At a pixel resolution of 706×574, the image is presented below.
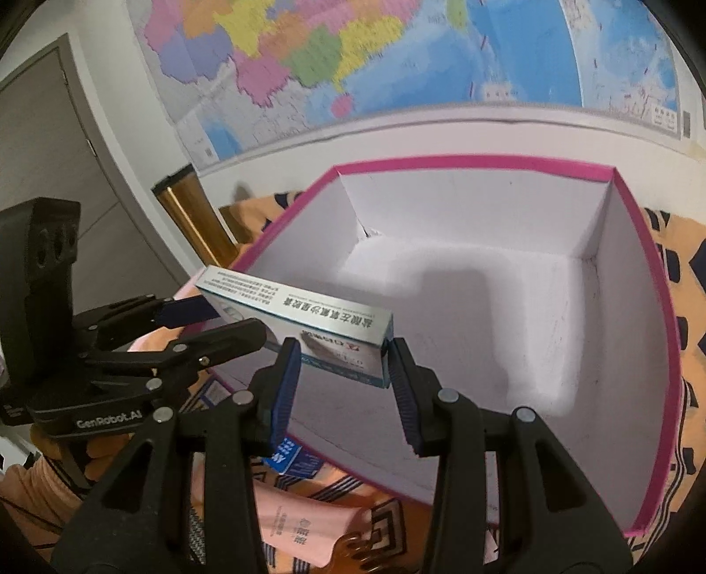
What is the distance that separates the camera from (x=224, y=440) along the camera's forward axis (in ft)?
0.186

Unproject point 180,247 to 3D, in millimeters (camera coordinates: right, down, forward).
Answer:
(-856, -159, 1244)

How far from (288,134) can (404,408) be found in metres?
0.404

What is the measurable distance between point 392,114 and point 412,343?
0.247 metres

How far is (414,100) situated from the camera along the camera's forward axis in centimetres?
24.0

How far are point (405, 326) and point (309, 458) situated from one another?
0.460 ft

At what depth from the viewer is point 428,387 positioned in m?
0.081

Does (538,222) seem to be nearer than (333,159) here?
Yes

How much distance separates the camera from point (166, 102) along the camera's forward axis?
1.521 feet

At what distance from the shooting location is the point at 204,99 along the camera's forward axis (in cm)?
39.7

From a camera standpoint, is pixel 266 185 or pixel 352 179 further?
pixel 266 185

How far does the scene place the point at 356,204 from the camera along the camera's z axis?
0.318 metres

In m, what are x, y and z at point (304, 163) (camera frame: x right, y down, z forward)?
(-0.060, -0.180, 0.399)

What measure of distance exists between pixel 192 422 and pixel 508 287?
9.95 inches

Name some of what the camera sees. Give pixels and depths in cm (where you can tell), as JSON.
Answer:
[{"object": "pink packet", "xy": [300, 525]}, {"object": "open pink-rimmed carton", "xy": [477, 160], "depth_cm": 19.9}]

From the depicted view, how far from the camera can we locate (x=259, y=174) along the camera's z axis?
0.480m

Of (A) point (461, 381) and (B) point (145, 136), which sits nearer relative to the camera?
(A) point (461, 381)

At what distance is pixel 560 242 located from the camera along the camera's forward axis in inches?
7.85
